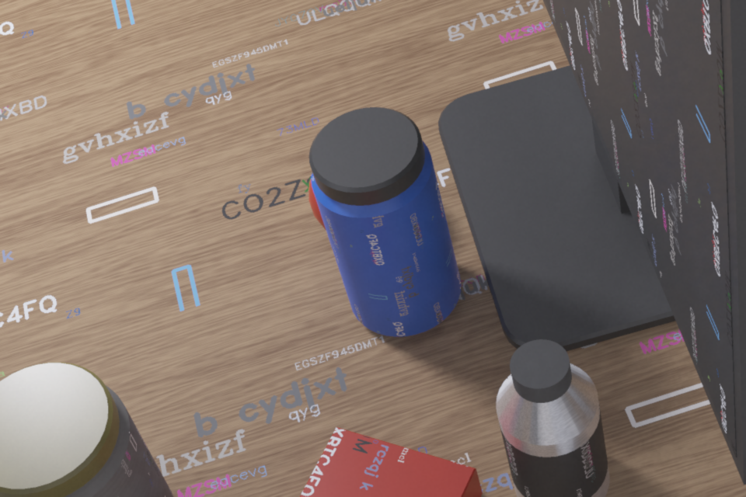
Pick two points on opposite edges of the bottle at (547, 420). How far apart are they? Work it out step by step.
True span ≈ 5.1 cm
Endpoints: (500, 428), (600, 413)
Span in pixels = √((600 − 500)² + (428 − 413)²) = 101 px
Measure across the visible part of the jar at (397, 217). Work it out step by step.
True span ≈ 6.7 cm
Endpoints: (330, 240), (442, 203)
Span in pixels = √((442 − 330)² + (240 − 203)²) = 118 px
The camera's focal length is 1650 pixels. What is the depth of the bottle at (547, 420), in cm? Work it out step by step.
Distance = focal length × true span ÷ span in pixels = 1650 × 5.1 ÷ 101 = 83.3 cm
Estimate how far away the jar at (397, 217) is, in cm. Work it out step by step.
Distance = focal length × true span ÷ span in pixels = 1650 × 6.7 ÷ 118 = 93.7 cm
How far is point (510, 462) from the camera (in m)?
0.874
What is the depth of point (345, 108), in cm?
112.5
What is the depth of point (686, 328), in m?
0.820
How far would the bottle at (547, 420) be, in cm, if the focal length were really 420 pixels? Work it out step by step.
Distance = focal length × true span ÷ span in pixels = 420 × 5.1 ÷ 101 = 21.2 cm
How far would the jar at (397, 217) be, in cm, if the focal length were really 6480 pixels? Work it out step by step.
Distance = focal length × true span ÷ span in pixels = 6480 × 6.7 ÷ 118 = 367.9 cm
